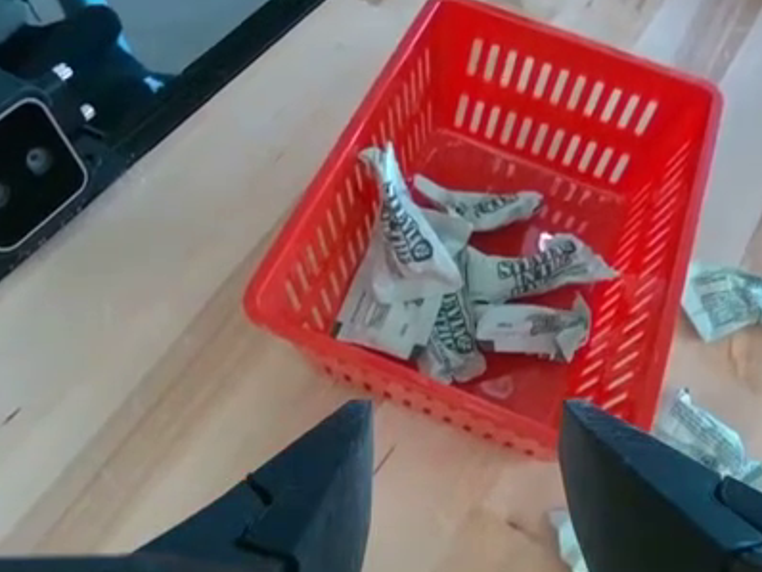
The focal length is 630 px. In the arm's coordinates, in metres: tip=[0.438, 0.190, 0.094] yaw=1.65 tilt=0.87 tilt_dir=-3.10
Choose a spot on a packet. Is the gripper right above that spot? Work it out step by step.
Packet: pixel (504, 276)
Spot straight below the gripper: (438, 542)
Offset right in the image ≈ 0.023 m
Offset up in the image ≈ 0.087 m
Image right, in the arm's axes = (cos(yaw), sin(yaw)) = (cos(1.65), sin(1.65)) = (-0.079, 0.997)
Image up, in the arm's axes = (-sin(yaw), cos(yaw)) = (-0.997, -0.079)
Move = offset right × image right + offset up × image up = 0.023 × (-0.079, 0.997) + 0.087 × (-0.997, -0.079) = (-0.089, 0.016) m
New position = tip + move = (0.438, 0.190) + (-0.089, 0.016) = (0.349, 0.206) m
Distance to move = √((-0.089)² + 0.016²) = 0.090 m
Lined up (within 0.02 m)? 0.090 ≥ 0.02, so no
